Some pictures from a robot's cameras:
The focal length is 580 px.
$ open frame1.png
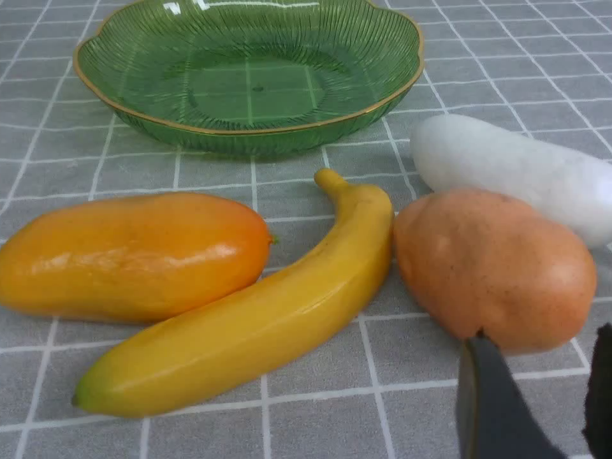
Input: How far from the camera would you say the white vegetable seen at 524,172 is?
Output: ~28.7 cm
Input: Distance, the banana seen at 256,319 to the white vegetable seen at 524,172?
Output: ~15.3 cm
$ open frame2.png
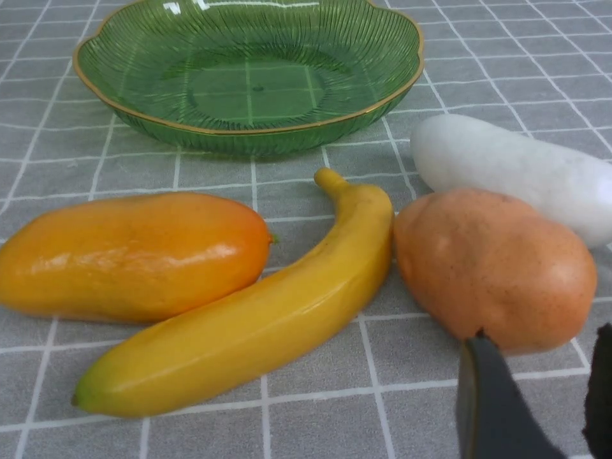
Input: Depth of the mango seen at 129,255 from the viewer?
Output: ~24.1 cm
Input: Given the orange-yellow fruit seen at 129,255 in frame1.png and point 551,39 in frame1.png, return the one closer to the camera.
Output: The orange-yellow fruit seen at 129,255 in frame1.png
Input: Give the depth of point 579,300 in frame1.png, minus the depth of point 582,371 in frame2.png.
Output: -3.8 cm
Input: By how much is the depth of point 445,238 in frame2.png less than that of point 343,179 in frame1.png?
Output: 12.6 cm
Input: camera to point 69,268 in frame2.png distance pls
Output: ~24.3 cm
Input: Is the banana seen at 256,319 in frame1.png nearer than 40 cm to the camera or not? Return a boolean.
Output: True
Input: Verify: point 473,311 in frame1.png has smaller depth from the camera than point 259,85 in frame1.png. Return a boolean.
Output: True
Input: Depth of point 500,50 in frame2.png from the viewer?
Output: ~50.8 cm
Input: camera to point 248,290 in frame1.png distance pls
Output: ~25.1 cm
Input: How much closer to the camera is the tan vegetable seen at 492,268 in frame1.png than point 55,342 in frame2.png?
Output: 4.7 cm
